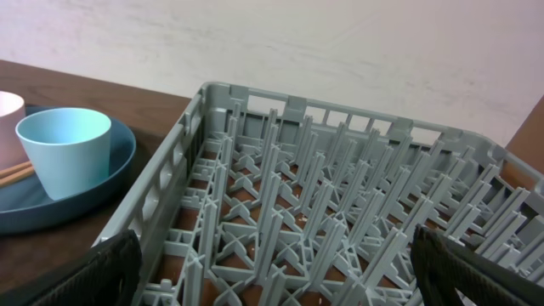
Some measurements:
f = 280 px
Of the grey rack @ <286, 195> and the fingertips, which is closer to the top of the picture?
the grey rack @ <286, 195>
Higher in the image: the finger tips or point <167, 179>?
point <167, 179>
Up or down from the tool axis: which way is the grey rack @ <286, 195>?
down
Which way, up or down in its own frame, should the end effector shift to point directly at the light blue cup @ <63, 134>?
down
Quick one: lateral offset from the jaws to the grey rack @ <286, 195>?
21 mm to the right
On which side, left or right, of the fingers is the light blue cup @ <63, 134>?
left
